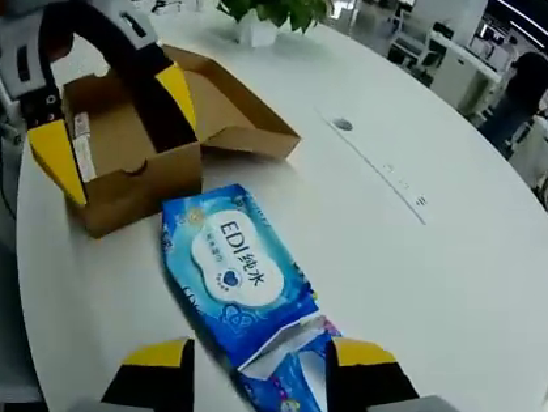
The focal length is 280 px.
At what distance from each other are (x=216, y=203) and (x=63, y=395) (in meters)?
0.281

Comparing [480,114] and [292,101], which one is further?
[480,114]

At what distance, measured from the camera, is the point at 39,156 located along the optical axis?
0.096 metres

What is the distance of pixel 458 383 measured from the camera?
24.1 centimetres

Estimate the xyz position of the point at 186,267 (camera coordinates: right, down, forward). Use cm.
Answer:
(-8.6, 6.0, 25.8)

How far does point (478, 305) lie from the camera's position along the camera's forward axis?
0.319 m

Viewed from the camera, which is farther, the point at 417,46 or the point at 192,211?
the point at 417,46

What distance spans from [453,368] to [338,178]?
32.8 centimetres

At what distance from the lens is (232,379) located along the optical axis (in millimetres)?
223

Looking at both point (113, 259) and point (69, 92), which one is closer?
point (113, 259)

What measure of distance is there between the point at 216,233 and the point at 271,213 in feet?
0.313

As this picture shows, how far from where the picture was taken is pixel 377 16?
441.1cm

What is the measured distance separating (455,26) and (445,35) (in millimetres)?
314

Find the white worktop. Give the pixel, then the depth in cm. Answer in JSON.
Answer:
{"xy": [440, 264], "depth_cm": 35.3}

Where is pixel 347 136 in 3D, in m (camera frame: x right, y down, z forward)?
(0.139, -0.132, 0.500)

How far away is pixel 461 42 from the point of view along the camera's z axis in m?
3.462

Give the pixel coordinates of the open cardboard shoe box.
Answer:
[148,147]

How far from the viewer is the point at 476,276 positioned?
353 mm

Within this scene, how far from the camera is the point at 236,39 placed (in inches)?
29.65
